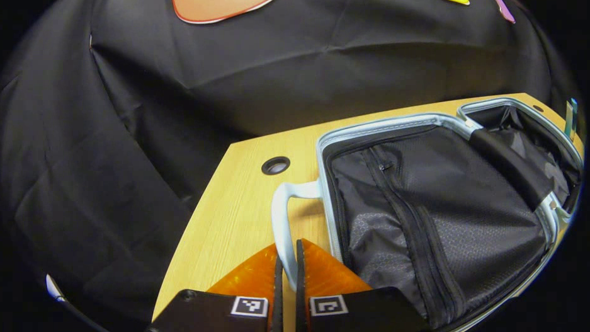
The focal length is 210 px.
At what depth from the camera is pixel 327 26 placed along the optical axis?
31.3cm

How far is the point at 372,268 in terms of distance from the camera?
0.137 metres

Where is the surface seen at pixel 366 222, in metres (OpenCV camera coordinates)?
(0.066, 0.060, 0.173)

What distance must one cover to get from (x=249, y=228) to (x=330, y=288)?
6.73 inches

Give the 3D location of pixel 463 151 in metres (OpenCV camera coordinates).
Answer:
(0.223, -0.019, 0.198)

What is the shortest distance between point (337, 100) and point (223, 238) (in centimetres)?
38.3

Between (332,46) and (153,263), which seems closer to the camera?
(332,46)

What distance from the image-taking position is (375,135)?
26.6 centimetres

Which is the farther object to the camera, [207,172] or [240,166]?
[207,172]

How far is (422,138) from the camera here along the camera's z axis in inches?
9.61

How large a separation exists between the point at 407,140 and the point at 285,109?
0.280 metres

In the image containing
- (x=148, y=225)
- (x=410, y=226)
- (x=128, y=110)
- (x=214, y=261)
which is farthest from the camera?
(x=148, y=225)

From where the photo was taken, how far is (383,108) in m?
0.435

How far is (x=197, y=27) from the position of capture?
29.6 centimetres

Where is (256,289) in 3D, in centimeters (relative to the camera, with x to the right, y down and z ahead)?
(-1.8, 6.8, 7.9)

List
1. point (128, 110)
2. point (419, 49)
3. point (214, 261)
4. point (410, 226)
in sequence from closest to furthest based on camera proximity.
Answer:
point (410, 226)
point (214, 261)
point (419, 49)
point (128, 110)

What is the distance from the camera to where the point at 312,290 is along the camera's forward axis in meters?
0.080

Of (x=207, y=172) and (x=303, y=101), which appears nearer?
(x=303, y=101)

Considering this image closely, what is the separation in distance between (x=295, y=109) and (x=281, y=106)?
3.3 centimetres

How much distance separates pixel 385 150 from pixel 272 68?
293mm

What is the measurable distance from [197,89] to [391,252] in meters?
0.481

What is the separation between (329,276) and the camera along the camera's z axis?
0.092m

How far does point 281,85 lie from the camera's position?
399 millimetres
